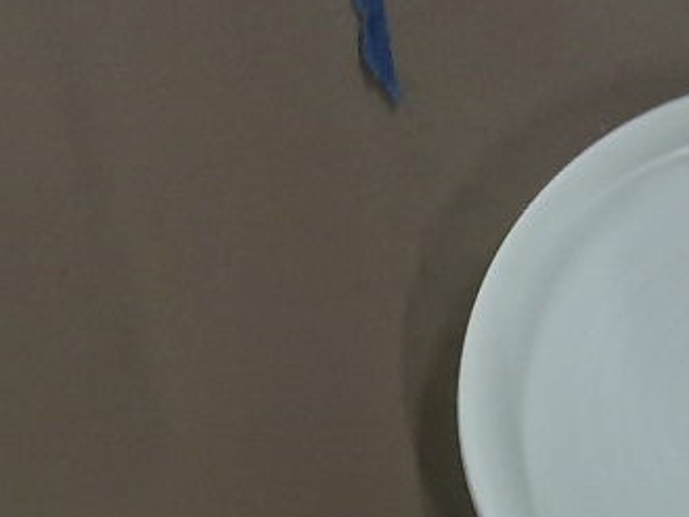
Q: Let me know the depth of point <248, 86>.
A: Close to 30.1 centimeters.
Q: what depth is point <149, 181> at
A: 29.9 centimeters, roughly.
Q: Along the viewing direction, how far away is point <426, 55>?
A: The camera is 30.0 centimeters from point <426, 55>.
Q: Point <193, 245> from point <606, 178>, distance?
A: Estimated: 12.3 centimeters.
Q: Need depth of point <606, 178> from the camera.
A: Looks like 28.4 centimeters.
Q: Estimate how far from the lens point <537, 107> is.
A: Approximately 29.8 centimeters.
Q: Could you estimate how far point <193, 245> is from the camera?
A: It's 29.7 centimeters away.
